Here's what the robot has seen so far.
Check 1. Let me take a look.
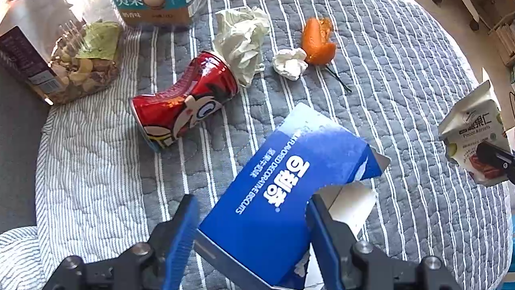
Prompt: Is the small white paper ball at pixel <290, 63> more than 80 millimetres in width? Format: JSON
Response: {"result": false}

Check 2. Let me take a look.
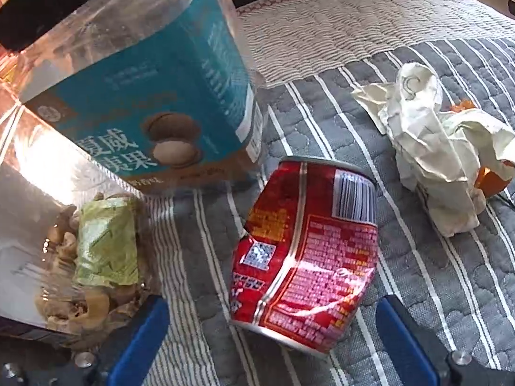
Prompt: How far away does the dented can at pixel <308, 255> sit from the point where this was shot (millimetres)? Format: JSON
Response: {"result_mm": 115}

